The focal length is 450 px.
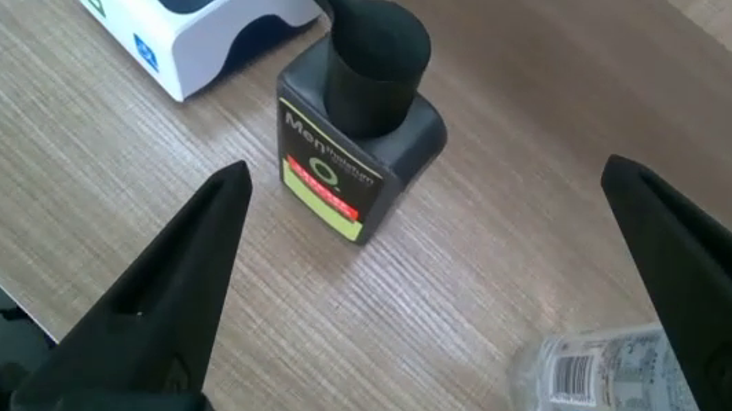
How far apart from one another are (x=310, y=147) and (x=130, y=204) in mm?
117

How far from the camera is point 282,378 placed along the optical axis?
0.230 m

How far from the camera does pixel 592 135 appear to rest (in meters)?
0.296

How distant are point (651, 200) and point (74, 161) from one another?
0.266m

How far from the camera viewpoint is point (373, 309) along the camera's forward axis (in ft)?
0.807

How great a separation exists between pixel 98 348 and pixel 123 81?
0.236 m

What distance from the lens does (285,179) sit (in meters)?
0.249

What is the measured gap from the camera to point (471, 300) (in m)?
0.256

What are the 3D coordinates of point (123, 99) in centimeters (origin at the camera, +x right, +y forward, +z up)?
(-13.8, 26.0, 6.1)

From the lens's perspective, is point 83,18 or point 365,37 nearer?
point 365,37

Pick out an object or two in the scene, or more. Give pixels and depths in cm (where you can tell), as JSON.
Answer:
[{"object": "pump bottle", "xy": [357, 129], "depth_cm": 16.2}, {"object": "scanner", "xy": [185, 6], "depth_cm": 22.3}, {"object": "barcode label", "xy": [611, 369]}]

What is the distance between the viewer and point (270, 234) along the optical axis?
0.821 ft

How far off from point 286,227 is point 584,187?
0.190 metres

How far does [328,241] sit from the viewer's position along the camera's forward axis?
25.4 centimetres

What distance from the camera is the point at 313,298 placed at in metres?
0.243

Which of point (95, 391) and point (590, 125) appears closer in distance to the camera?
point (95, 391)

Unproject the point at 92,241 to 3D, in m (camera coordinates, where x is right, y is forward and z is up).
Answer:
(-0.139, 0.235, -0.018)

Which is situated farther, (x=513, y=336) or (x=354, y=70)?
(x=513, y=336)
